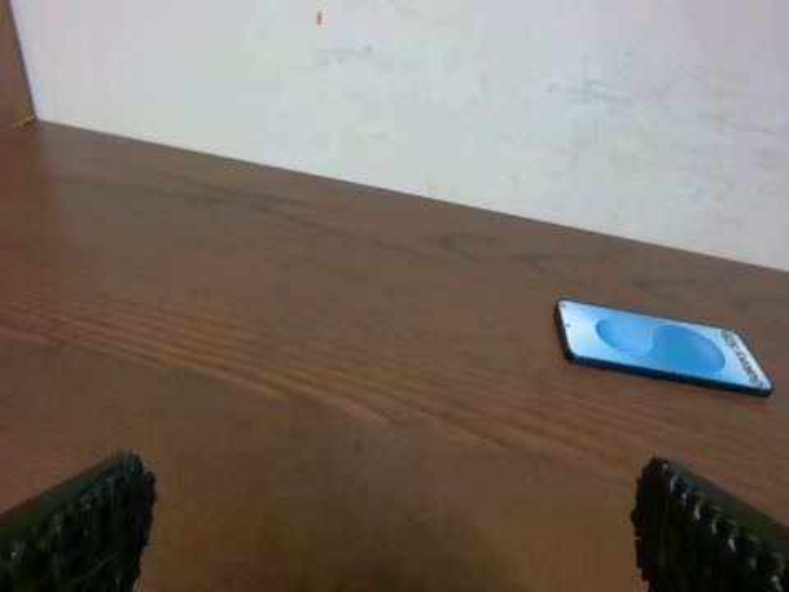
### From the wrist camera view, how far is the phone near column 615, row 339 from the fingertips? I need it in cm.
about 35.3 cm

